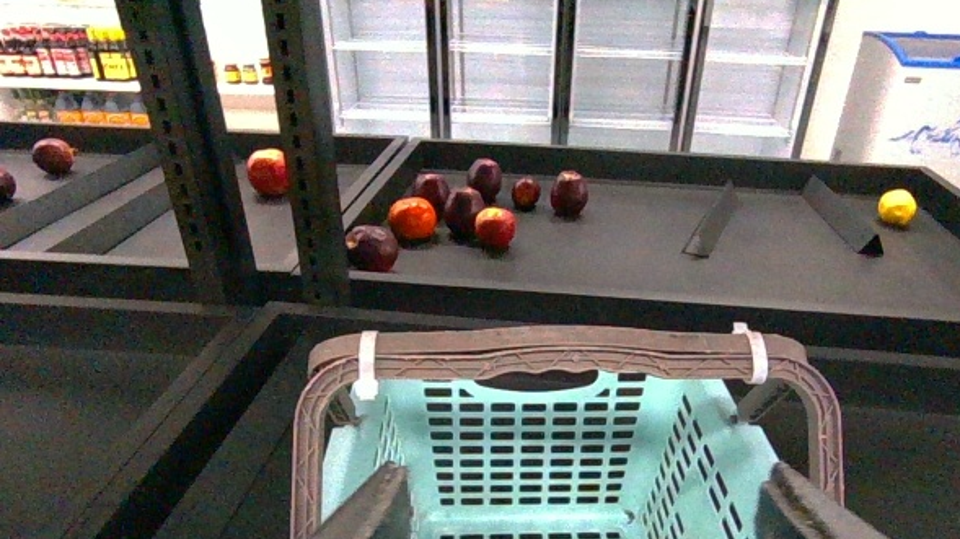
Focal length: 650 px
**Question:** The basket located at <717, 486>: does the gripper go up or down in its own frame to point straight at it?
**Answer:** down

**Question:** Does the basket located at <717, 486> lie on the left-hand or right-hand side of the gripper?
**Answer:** right

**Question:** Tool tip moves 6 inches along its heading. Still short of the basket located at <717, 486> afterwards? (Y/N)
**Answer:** Y

